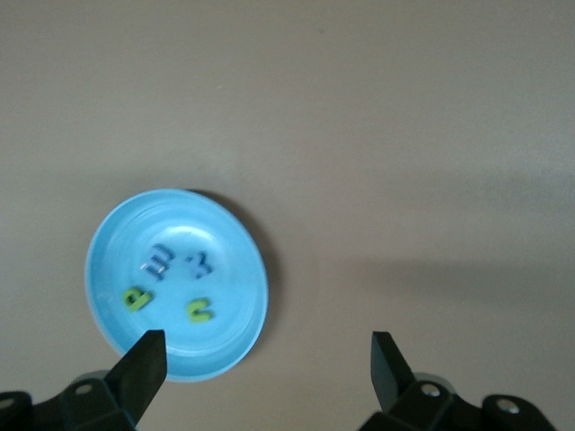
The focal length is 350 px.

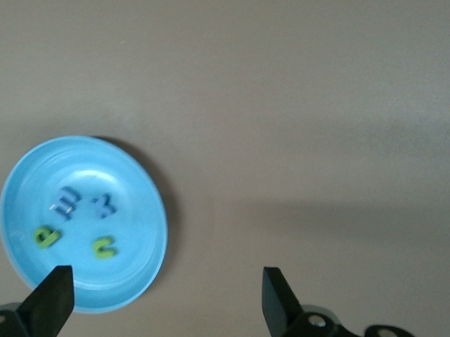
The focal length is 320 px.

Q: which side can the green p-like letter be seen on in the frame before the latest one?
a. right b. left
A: b
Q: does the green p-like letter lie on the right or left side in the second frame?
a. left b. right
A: a
